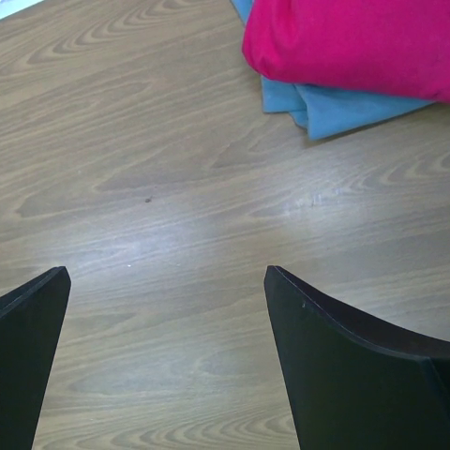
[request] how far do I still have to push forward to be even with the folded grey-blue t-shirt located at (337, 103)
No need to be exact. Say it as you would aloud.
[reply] twenty centimetres
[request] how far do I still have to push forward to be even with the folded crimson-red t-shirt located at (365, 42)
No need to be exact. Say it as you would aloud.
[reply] nineteen centimetres
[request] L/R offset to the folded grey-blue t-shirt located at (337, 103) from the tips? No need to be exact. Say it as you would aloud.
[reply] right fourteen centimetres
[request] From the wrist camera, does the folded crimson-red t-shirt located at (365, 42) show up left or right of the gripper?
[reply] right
